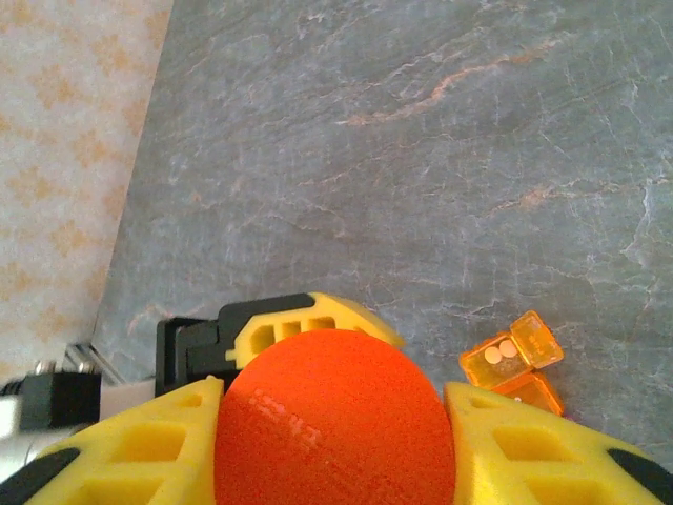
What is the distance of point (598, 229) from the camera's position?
247 millimetres

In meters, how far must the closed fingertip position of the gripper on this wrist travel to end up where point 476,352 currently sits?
0.202

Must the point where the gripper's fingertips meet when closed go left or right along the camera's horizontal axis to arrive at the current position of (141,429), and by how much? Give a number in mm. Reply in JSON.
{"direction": "left", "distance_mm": 34}

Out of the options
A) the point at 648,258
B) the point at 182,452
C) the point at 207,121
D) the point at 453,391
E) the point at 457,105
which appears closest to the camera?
the point at 182,452

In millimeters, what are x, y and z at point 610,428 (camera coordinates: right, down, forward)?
(156, 104, 236)

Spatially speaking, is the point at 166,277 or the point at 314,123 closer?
the point at 314,123

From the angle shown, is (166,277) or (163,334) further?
(166,277)

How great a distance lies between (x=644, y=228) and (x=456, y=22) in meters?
0.200

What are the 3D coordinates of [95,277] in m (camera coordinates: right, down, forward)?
(-0.411, 0.047, 0.682)

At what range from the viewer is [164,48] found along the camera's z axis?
575 millimetres

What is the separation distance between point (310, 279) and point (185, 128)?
289mm

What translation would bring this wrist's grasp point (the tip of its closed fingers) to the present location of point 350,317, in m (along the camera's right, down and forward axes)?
(0.003, -0.010, 0.061)

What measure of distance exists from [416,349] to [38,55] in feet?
2.017

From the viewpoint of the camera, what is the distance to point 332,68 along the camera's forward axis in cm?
38.5

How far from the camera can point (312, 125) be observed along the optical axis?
0.394 metres

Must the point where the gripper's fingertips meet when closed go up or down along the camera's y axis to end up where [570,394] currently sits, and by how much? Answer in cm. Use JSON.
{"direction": "down", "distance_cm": 5.3}

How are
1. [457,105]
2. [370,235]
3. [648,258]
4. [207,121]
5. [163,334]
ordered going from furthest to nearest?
[207,121] > [370,235] > [457,105] > [648,258] > [163,334]

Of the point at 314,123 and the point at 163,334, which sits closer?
the point at 163,334

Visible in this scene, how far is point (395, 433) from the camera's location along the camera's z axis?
0.252 feet

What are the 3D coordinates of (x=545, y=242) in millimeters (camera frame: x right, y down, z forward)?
(132, -4, 265)

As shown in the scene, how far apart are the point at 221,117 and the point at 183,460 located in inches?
18.68

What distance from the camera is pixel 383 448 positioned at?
0.076 meters

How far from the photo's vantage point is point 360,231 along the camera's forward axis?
1.152 feet

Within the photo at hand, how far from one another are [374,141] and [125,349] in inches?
17.93

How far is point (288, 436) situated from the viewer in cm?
7.8

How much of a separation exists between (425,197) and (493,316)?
0.334ft

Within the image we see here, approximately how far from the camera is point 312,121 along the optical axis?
0.394 m
